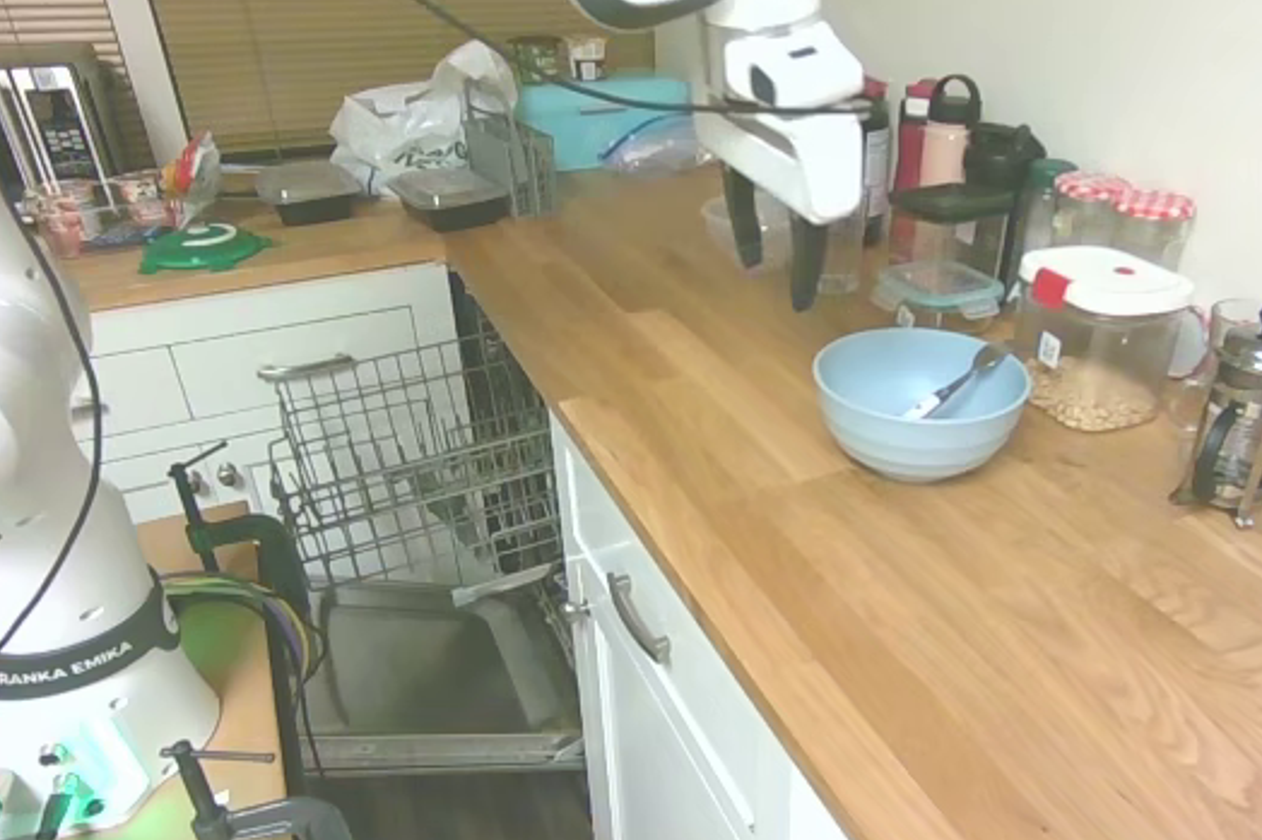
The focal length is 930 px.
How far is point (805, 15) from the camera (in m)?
0.638
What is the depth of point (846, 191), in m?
0.658
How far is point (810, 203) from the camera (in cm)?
66.4
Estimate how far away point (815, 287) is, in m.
0.757
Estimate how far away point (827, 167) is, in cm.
64.3
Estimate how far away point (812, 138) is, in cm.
63.1
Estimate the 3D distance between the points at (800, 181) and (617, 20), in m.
0.163
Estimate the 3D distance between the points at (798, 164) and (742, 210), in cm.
13.7
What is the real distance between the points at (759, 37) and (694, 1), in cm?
5.7
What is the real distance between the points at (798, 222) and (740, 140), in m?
0.086
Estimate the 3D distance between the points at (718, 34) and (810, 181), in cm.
12.0
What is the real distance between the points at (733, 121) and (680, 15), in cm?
13.1
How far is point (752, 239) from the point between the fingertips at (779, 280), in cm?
4.6
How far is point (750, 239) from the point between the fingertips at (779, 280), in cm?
4.7
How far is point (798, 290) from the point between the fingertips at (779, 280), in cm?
5.3
